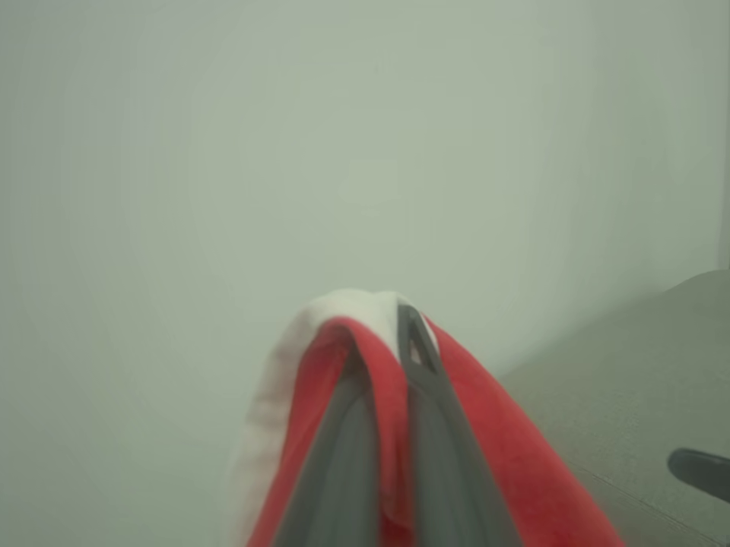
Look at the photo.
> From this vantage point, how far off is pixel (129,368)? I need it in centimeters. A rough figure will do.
It's about 50 cm away.
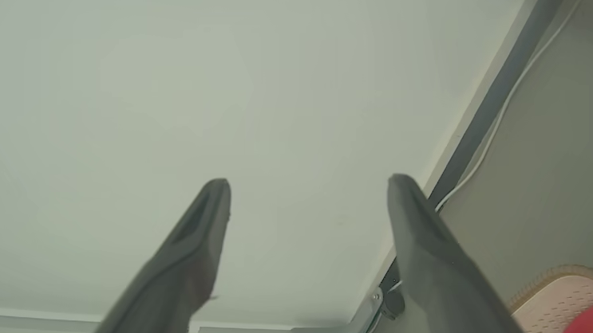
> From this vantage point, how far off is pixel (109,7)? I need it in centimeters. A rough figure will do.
It's about 55 cm away.
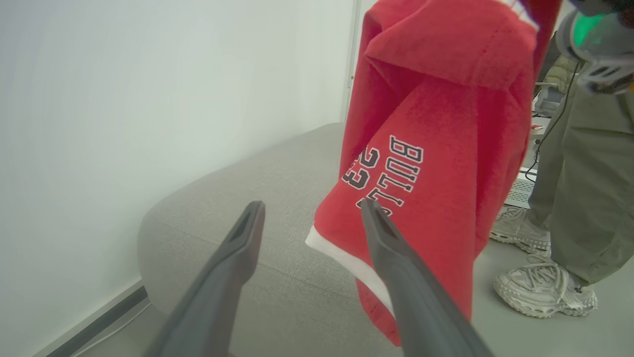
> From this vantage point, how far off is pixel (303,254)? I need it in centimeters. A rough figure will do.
It's about 38 cm away.
